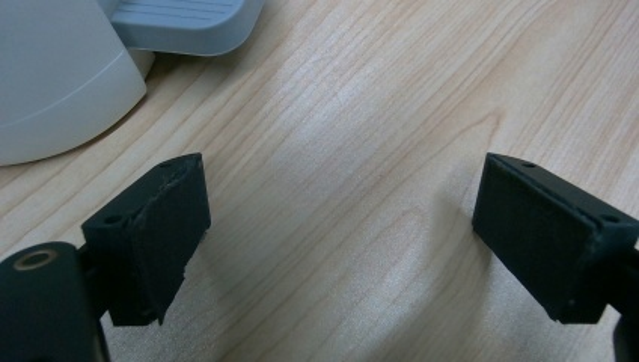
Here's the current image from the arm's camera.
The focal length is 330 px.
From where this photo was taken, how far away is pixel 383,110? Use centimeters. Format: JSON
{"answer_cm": 12}
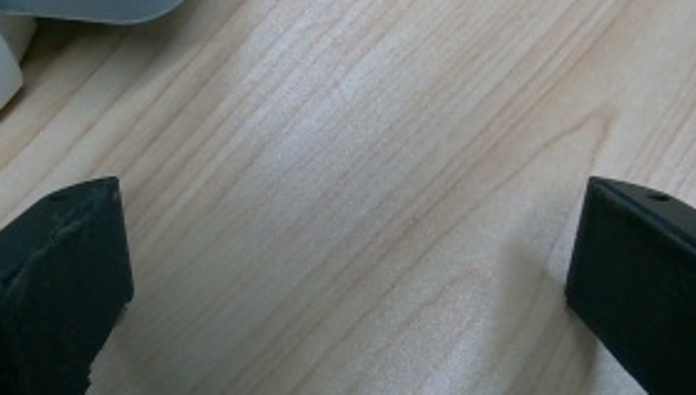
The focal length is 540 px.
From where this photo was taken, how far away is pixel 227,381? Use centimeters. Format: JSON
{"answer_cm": 9}
